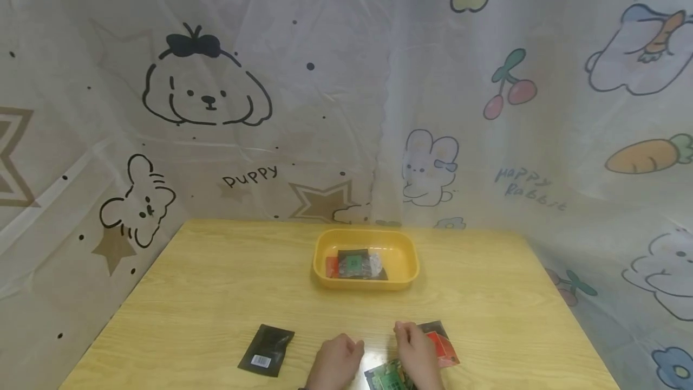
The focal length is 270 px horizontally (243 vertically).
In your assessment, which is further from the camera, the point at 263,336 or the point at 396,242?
the point at 396,242

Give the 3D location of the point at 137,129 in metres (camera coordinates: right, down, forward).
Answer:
(-0.449, -0.152, 0.561)

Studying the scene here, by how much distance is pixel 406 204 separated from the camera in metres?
0.740

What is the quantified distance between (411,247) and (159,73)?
66.3 cm

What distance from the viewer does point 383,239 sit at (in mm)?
716

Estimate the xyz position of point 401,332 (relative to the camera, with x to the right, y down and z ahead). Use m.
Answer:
(0.087, 0.272, 0.479)

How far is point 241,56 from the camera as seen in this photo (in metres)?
0.464

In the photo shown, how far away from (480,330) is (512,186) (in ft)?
1.266

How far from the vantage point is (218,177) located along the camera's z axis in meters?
0.670

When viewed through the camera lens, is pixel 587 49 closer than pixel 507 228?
Yes

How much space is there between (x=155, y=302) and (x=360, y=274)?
0.466 metres

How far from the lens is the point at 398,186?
0.689 meters

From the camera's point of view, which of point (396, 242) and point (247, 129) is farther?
point (396, 242)

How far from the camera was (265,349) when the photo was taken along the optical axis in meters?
0.519

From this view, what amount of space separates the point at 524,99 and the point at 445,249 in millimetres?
444

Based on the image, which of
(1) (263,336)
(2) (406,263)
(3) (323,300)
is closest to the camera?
(1) (263,336)

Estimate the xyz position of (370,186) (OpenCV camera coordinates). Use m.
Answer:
(0.045, -0.026, 0.688)

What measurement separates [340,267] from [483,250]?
409 mm

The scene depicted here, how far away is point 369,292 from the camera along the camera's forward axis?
2.089 ft

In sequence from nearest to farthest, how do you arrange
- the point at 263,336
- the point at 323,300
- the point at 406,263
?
1. the point at 263,336
2. the point at 323,300
3. the point at 406,263

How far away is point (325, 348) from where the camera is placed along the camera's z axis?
469 mm

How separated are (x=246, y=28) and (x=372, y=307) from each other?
2.113 feet

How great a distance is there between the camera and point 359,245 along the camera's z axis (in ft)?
2.319
